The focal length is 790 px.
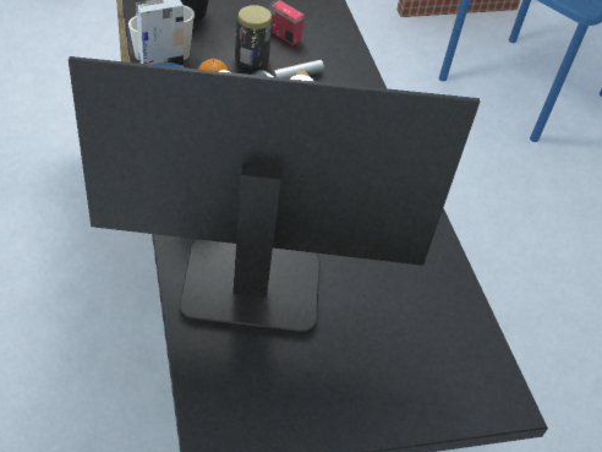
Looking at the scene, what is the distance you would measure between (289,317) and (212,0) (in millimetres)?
926

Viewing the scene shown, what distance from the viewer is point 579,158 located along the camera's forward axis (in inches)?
99.69

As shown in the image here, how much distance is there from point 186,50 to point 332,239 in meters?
0.683

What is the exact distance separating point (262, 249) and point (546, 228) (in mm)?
1359

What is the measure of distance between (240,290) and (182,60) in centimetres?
59.7

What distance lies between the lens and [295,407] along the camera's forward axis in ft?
3.799

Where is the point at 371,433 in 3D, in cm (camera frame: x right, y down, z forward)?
(9.9, 29.5, 114.5)

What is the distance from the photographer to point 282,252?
1338 millimetres

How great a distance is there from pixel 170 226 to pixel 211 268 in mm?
136

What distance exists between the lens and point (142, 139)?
1.065 meters

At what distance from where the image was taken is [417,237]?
1.181 metres

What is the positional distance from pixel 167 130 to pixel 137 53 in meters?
0.670

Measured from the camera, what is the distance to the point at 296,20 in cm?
171.3

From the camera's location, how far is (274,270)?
1.312m

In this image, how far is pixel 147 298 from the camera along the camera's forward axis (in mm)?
1998

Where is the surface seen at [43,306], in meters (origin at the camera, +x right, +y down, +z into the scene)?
(-0.651, 0.206, 1.944)

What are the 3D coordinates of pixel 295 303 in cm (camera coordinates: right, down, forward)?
(-0.9, 12.4, 127.1)

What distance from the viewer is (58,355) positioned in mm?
1856
